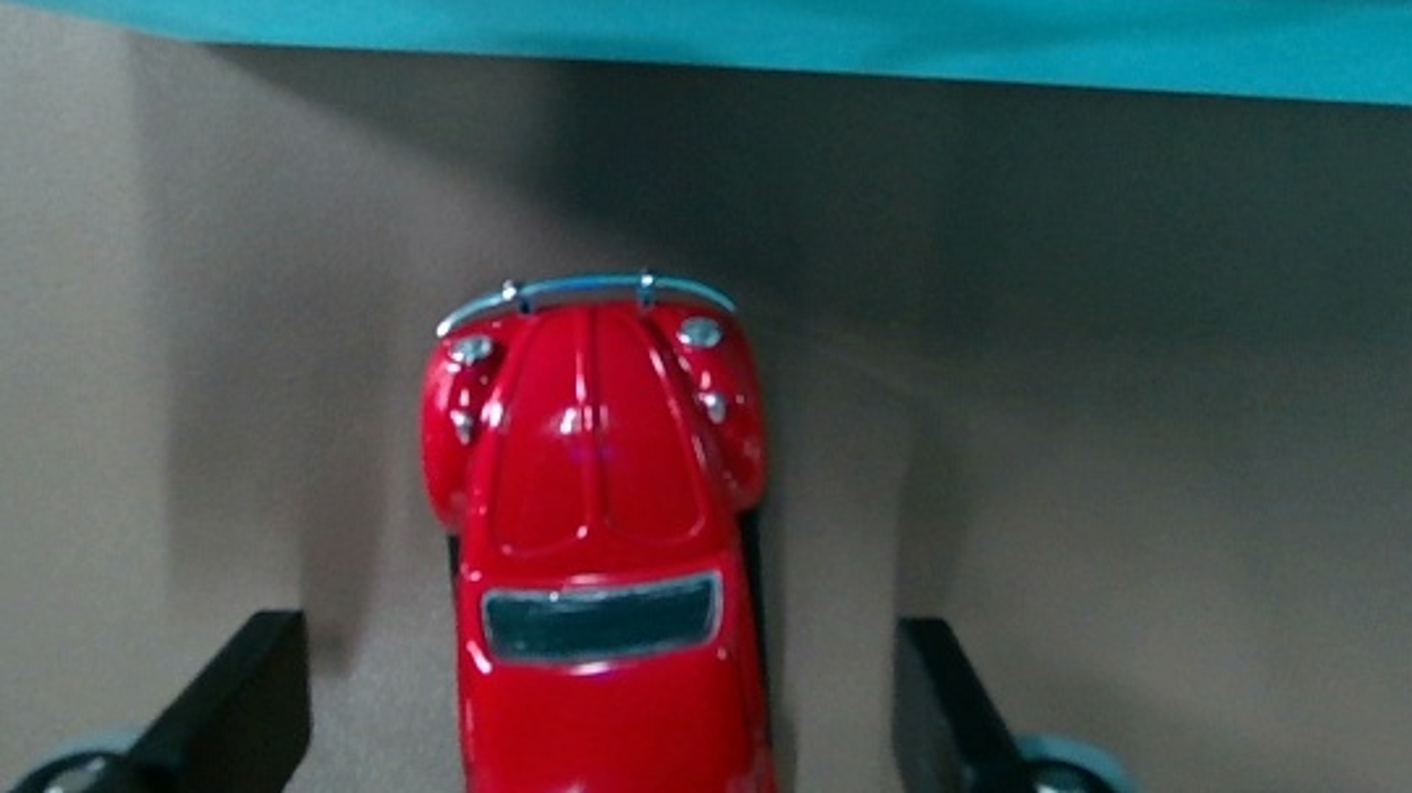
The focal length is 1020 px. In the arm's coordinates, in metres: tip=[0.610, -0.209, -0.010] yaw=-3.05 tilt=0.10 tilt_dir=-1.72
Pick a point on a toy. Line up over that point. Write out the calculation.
Toy: at (593, 420)
Where the gripper would land: (610, 642)
Offset right in the image: about 0.000 m
Offset up in the image: about 0.041 m
Image right, in the arm's axes = (cos(yaw), sin(yaw)) = (cos(-3.05), sin(-3.05)) = (-0.996, -0.091)
Image up, in the arm's axes = (-sin(yaw), cos(yaw)) = (0.091, -0.996)
Move = offset right * image right + offset up * image up = 0.000 * (-0.996, -0.091) + 0.041 * (0.091, -0.996) = (0.004, -0.041) m
Target = tip + move = (0.610, -0.209) + (0.004, -0.041) = (0.614, -0.250) m
Length of the move = sqrt(0.004^2 + (-0.041)^2) = 0.041 m
Lined up already (within 0.02 m)? 0.041 >= 0.02, so no
